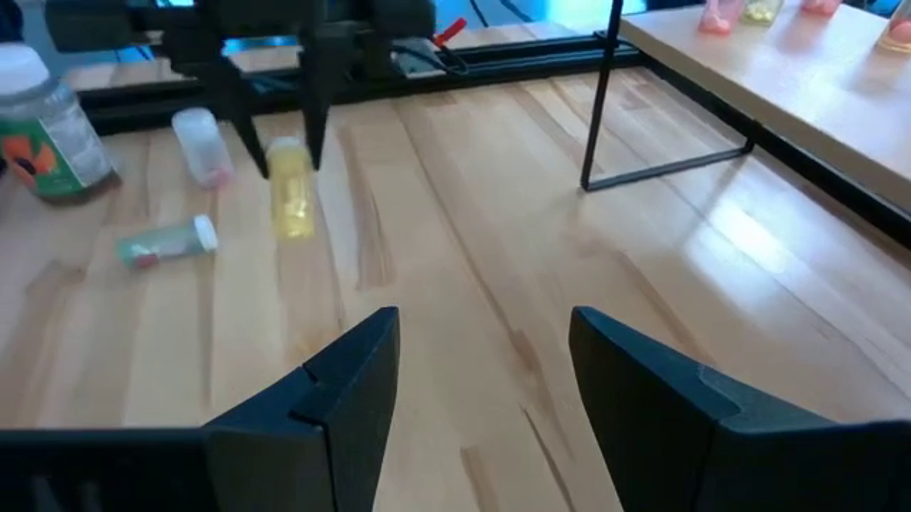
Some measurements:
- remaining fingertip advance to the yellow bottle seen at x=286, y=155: 0.18 metres
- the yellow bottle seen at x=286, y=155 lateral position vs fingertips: 0.11 metres left
